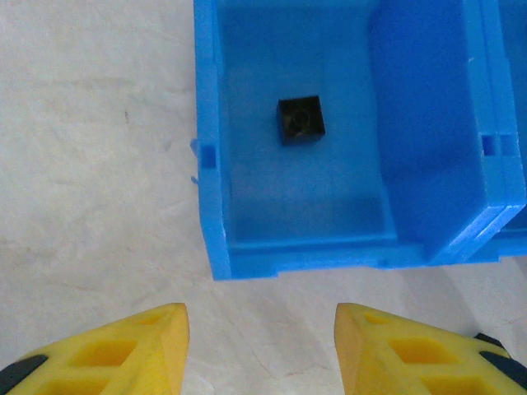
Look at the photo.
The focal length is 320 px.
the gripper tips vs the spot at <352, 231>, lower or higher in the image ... lower
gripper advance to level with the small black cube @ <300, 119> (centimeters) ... 18.3
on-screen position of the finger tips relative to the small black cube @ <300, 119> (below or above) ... below
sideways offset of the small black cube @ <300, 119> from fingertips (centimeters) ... 3.2 right
